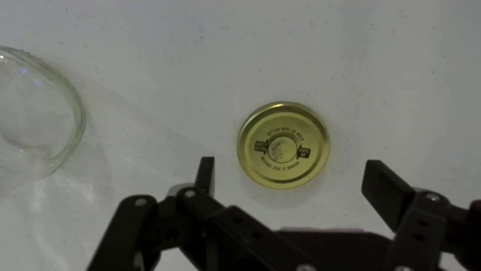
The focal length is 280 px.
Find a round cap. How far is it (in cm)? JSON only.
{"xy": [283, 140], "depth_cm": 19.6}
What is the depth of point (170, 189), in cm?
21.1
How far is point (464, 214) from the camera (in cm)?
11.3
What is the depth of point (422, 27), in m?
0.17
